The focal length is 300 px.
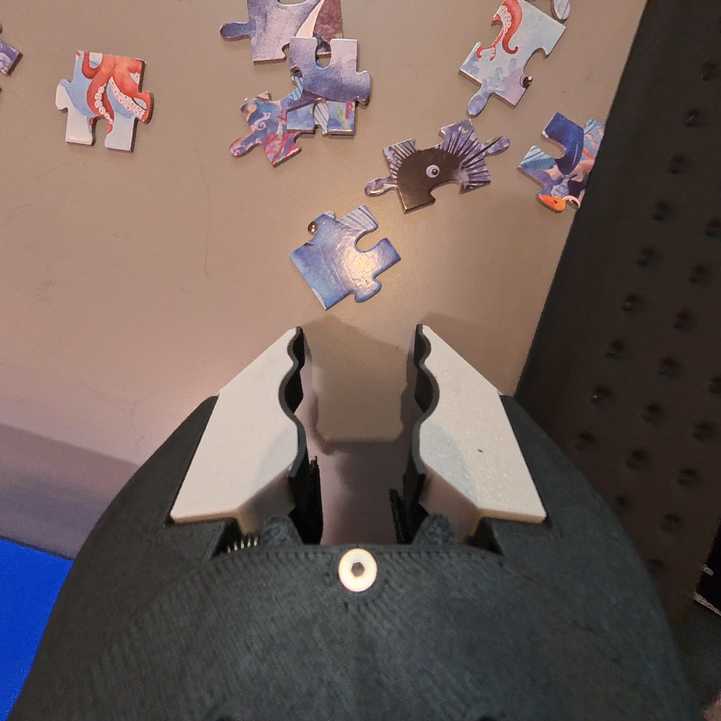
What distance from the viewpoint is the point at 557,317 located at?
0.477 ft

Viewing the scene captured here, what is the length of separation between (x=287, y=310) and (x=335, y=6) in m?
0.157

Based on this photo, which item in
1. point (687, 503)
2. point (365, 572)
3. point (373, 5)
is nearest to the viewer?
point (365, 572)

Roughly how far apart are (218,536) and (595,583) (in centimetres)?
6.7

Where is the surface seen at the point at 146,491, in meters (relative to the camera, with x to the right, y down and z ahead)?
(-0.046, 0.028, 0.065)

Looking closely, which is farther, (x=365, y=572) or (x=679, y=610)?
(x=679, y=610)

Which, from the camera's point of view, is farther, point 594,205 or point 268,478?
point 594,205

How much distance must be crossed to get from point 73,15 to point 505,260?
25.5 cm

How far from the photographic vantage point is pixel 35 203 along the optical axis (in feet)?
0.510

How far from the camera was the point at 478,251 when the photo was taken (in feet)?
0.507

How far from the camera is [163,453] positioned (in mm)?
74

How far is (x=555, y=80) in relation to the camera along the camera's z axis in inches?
6.07

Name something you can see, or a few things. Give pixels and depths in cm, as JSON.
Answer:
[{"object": "tan tabletop", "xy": [136, 253], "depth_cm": 15.6}]

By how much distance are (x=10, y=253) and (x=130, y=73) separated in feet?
0.363

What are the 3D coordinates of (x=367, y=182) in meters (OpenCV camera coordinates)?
(0.004, -0.092, 0.155)

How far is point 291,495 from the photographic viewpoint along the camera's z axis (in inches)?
2.83

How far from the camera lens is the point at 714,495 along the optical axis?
13.3 centimetres

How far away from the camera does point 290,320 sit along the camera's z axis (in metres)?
0.156
